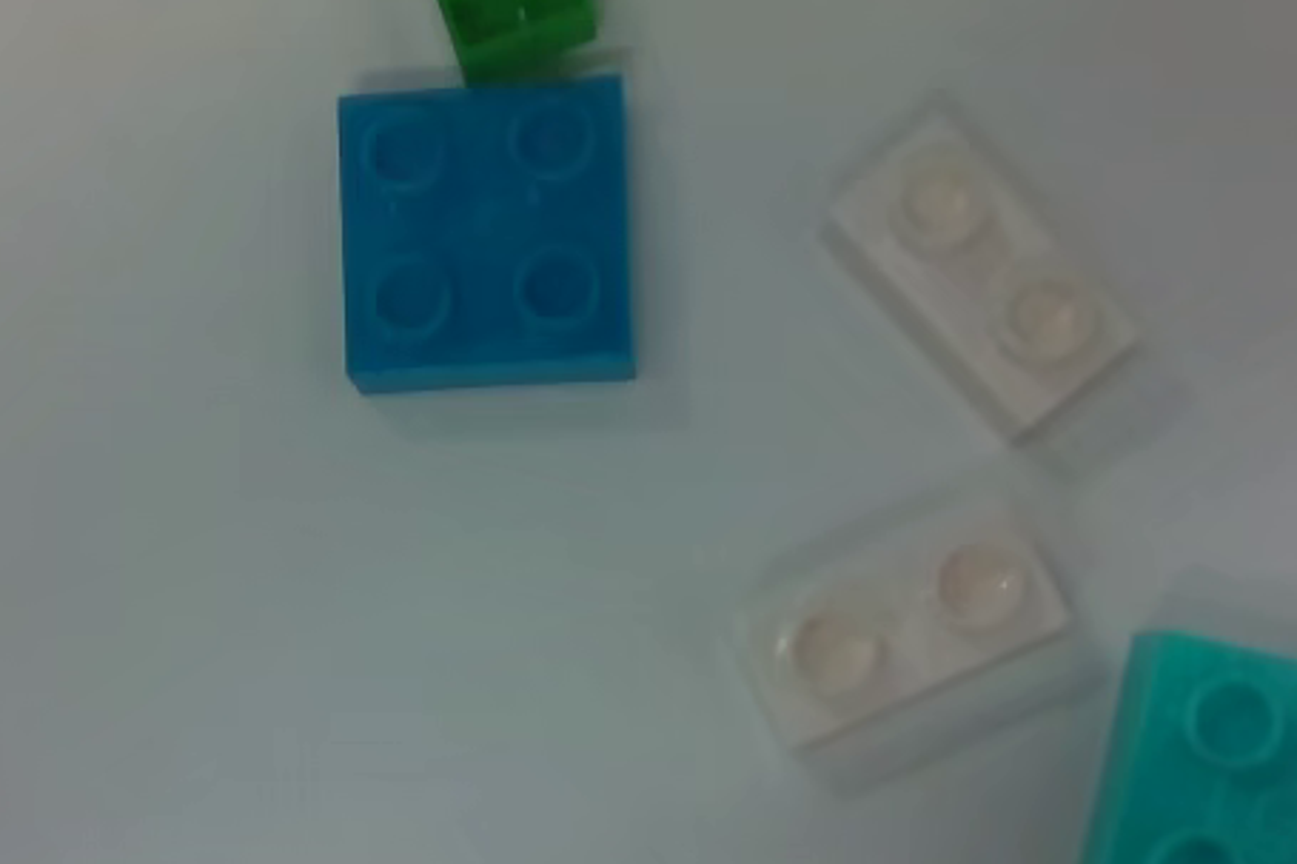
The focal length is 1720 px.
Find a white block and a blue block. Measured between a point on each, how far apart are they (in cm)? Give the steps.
White block: pixel (930, 226), depth: about 18.1 cm
Blue block: pixel (483, 198), depth: about 18.4 cm
Gap across the image: about 4.7 cm
Depth gap = 18.4 - 18.1 = 0.3 cm
Total distance = sqrt(gap across the image^2 + depth gap^2) = sqrt(4.7^2 + 0.3^2) = 4.7 cm
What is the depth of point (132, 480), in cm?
19.5
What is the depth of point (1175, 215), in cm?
18.5
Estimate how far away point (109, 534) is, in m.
0.195
